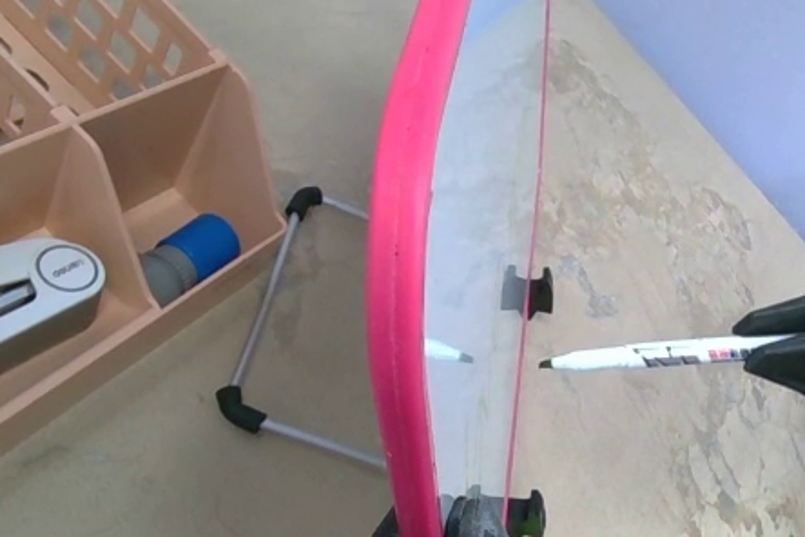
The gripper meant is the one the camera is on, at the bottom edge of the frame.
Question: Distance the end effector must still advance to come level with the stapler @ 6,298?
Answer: around 12.5 cm

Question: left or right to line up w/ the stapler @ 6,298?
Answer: left

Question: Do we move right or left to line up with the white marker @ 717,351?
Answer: right

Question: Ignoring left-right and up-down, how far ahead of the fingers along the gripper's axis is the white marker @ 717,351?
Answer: around 13.5 cm

